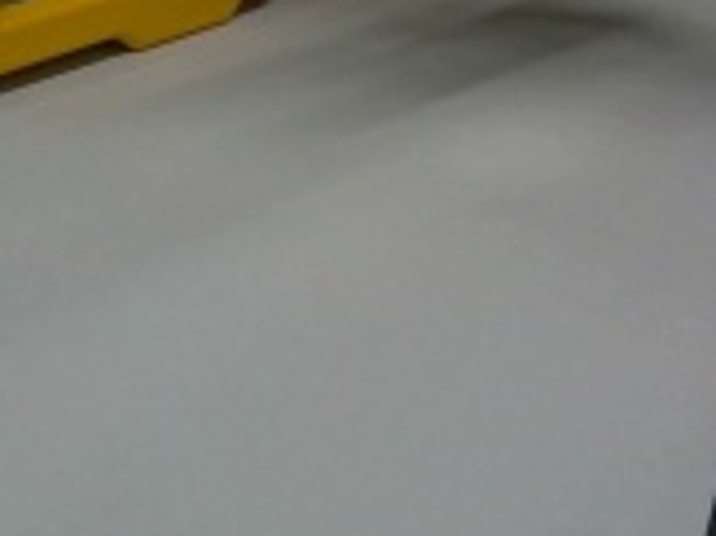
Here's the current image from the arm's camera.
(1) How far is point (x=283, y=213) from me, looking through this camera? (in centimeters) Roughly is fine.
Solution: Point (x=283, y=213) sits about 27 centimeters away.
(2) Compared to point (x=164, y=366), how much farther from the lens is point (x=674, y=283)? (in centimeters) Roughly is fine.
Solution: by 6 centimeters
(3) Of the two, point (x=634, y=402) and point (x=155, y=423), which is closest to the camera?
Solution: point (x=155, y=423)
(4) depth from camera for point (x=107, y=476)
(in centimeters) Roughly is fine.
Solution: 18 centimeters or so.
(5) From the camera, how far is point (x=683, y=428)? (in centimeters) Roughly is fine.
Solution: That's 22 centimeters.
